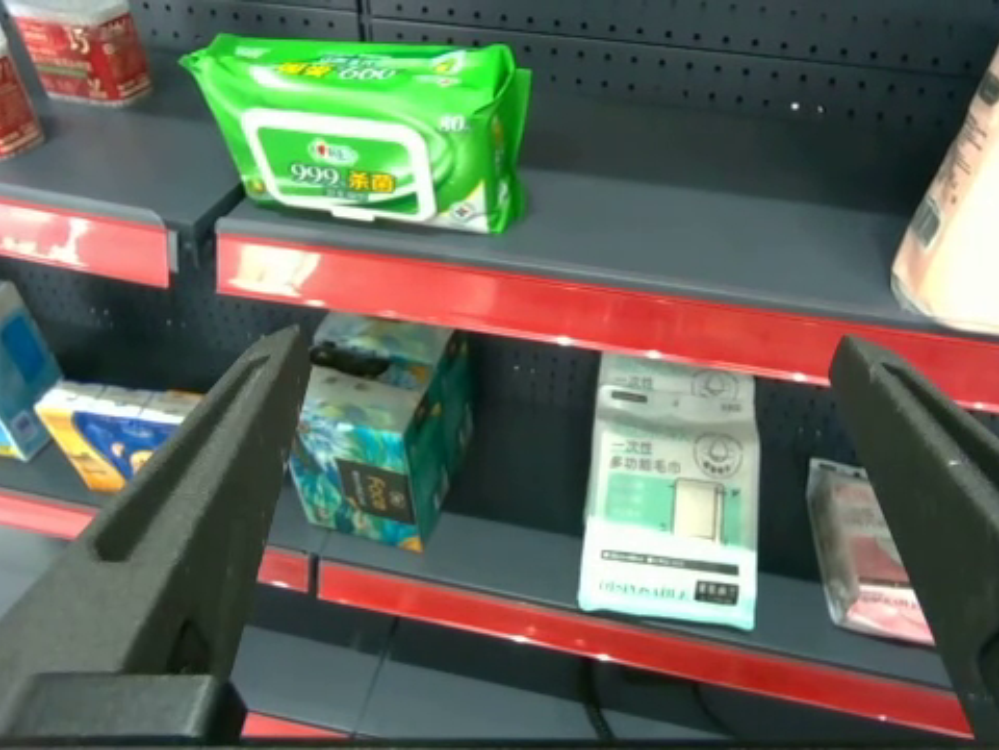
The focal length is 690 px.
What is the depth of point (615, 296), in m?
0.402
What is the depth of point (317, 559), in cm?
66.5
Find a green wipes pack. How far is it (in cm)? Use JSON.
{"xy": [359, 123], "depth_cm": 37.7}
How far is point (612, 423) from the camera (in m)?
0.688
